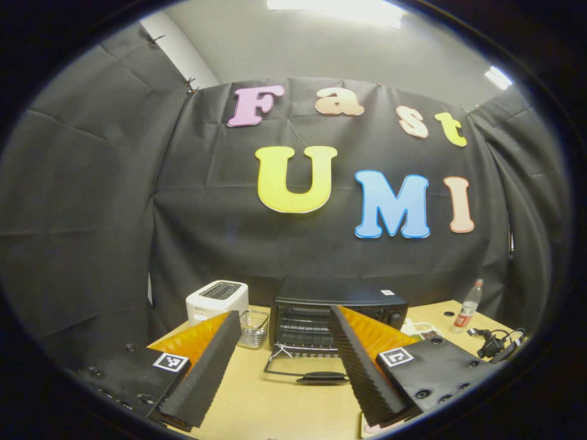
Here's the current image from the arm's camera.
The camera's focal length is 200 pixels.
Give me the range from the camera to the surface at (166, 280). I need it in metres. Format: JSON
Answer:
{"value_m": 0.797}
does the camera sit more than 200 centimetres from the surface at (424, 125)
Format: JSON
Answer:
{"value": false}
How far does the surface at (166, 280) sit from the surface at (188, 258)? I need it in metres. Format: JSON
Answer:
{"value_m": 0.200}
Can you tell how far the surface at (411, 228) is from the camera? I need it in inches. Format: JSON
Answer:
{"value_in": 30.0}
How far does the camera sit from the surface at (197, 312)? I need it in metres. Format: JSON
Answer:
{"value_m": 0.420}
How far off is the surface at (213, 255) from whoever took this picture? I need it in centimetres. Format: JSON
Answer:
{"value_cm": 80.6}
